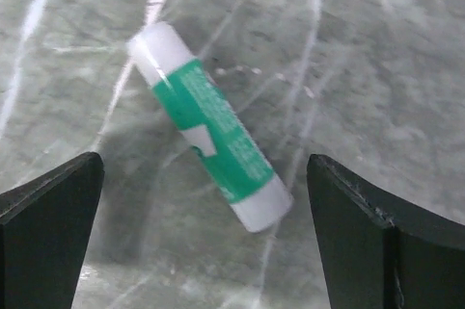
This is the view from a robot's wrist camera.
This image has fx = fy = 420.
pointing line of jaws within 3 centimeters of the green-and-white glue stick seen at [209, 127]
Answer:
Yep
